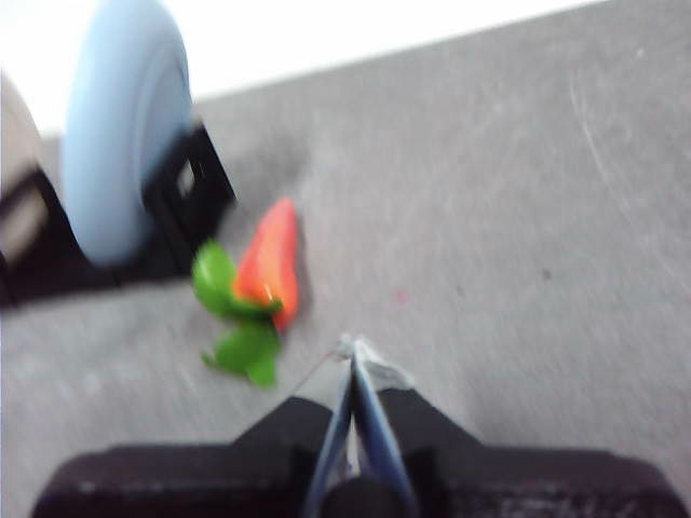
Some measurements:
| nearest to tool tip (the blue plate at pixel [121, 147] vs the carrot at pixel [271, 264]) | carrot |
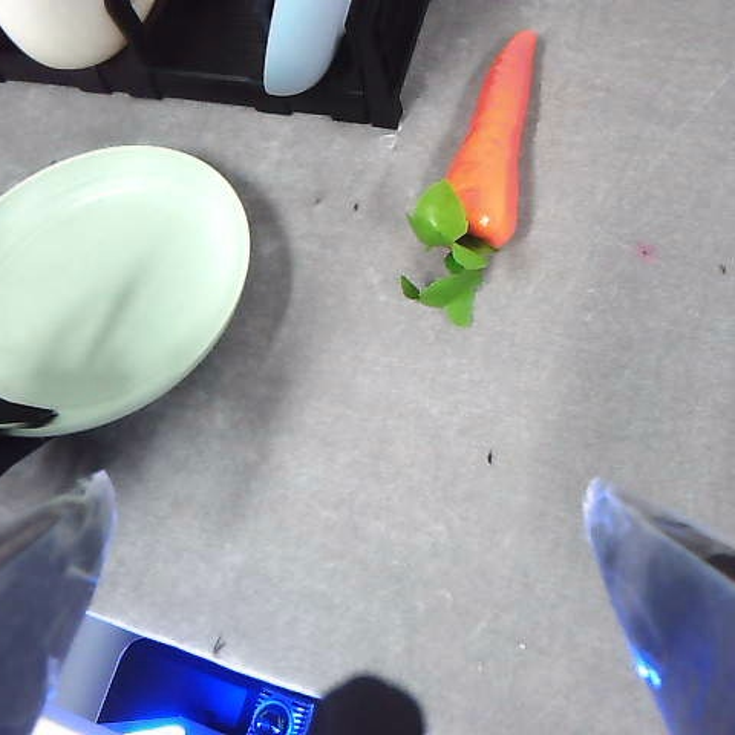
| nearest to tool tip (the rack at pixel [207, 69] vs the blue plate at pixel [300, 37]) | blue plate |
